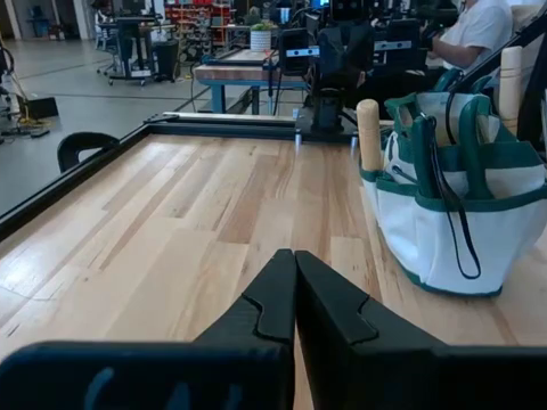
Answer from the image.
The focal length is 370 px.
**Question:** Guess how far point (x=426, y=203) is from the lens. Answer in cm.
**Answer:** 29.7 centimetres

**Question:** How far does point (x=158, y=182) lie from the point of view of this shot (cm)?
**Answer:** 56.6 centimetres

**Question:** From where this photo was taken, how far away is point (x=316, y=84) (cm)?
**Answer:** 69.8 centimetres

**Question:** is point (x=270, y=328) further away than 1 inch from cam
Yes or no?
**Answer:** yes

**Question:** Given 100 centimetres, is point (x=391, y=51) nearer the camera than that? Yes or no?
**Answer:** yes

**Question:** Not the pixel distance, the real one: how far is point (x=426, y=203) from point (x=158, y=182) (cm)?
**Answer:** 40.4 centimetres

